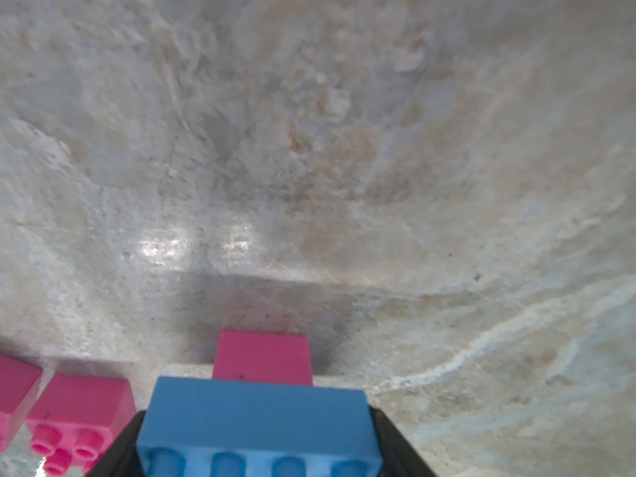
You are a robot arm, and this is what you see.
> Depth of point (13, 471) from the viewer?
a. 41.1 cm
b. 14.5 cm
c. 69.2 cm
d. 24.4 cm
b
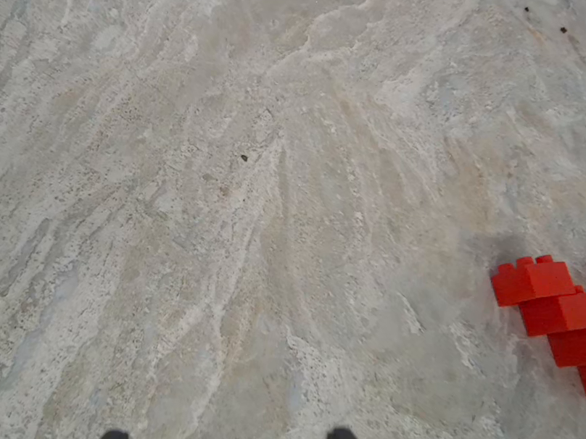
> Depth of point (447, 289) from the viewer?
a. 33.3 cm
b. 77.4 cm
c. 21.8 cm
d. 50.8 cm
a
